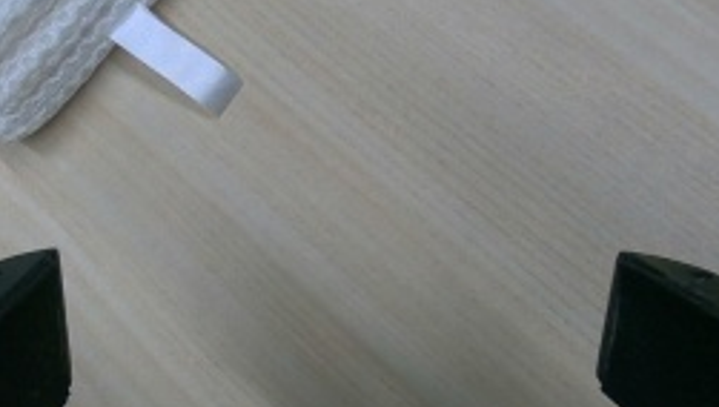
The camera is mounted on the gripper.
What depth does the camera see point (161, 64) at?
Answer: 14.8 cm
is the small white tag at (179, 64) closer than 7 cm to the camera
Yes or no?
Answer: no
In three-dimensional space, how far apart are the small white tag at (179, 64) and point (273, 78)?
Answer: 2.4 cm
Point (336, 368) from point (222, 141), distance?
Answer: 5.9 cm
